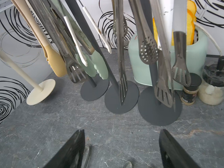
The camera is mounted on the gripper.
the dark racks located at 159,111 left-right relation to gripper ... right
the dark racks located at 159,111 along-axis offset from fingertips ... 21.6 cm
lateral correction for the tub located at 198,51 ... right
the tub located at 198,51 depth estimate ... 29.1 cm
